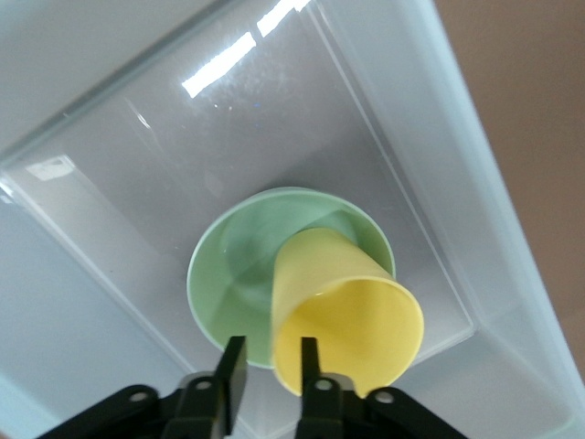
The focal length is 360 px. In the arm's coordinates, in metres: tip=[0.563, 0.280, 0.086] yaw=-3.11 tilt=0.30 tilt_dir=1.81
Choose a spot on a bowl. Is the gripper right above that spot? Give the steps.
Bowl: pixel (238, 265)
Going straight down, the gripper lands at: (273, 357)
Gap right in the picture ≈ -0.022 m
Gap up in the picture ≈ 0.007 m
Picture right, in the arm's axes = (cos(yaw), sin(yaw)) = (cos(-3.11), sin(-3.11)) = (-1.000, -0.032)
Picture up, in the arm's axes = (-sin(yaw), cos(yaw)) = (0.032, -1.000)
Move = gap right × picture right + gap up × picture up = -0.022 × (-1.000, -0.032) + 0.007 × (0.032, -1.000) = (0.022, -0.006) m
Target = tip + move = (0.563, 0.280) + (0.022, -0.006) = (0.585, 0.274) m
Distance to move = √(0.022² + (-0.006)²) = 0.023 m
Lined up (within 0.02 m)? 0.023 ≥ 0.02, so no
